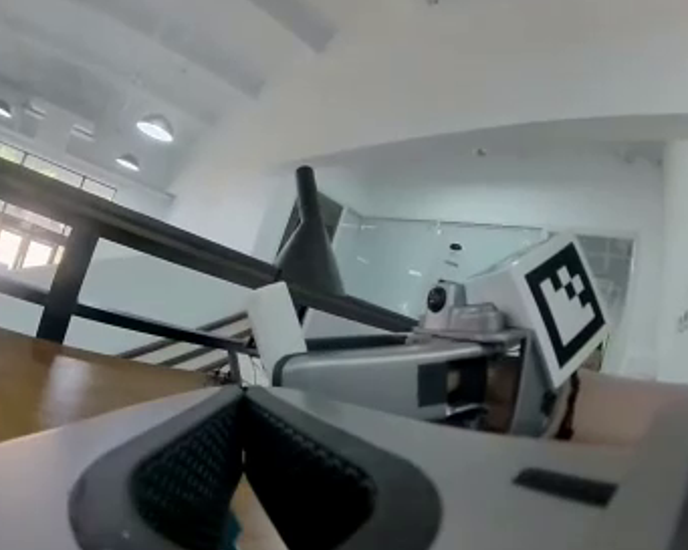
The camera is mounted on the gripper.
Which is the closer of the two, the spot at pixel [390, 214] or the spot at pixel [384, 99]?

the spot at pixel [384, 99]

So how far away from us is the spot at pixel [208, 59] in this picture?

307 centimeters

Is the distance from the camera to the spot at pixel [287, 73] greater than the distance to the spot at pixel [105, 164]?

no

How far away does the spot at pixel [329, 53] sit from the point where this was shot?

286 centimeters

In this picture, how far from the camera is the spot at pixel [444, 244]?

364 centimeters

